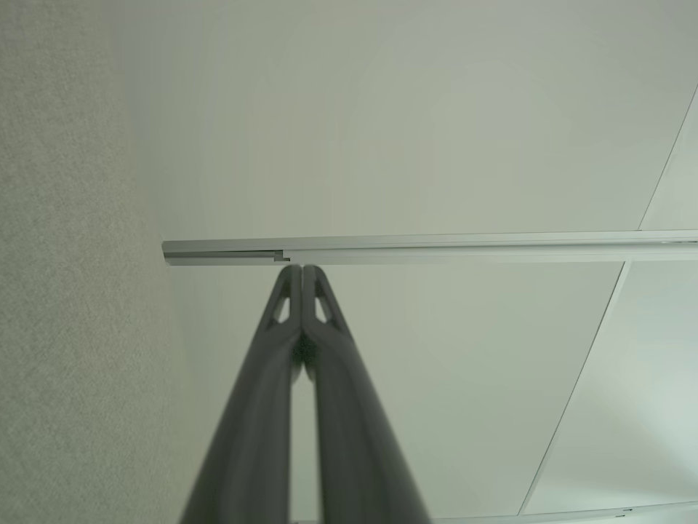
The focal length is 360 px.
estimated depth of the point at (299, 72) - 0.51 meters
estimated depth of the point at (298, 145) - 0.56 meters
estimated depth of the point at (483, 365) - 0.81 meters
estimated depth of the point at (106, 191) - 0.27 meters
estimated depth of the point at (648, 168) - 0.63 meters
